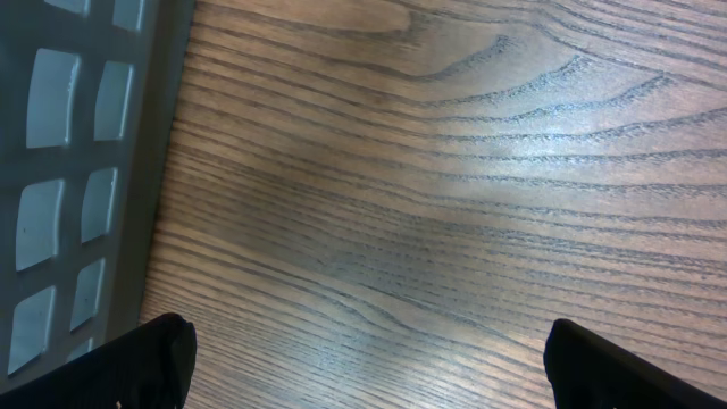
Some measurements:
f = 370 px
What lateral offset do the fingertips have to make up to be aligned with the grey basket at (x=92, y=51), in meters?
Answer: Probably 0.079 m to the left.
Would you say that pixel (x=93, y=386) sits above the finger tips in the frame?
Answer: No.
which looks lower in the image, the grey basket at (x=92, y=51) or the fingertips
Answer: The fingertips are lower in the image.
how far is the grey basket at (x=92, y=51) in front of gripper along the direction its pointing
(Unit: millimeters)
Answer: 45 mm forward.
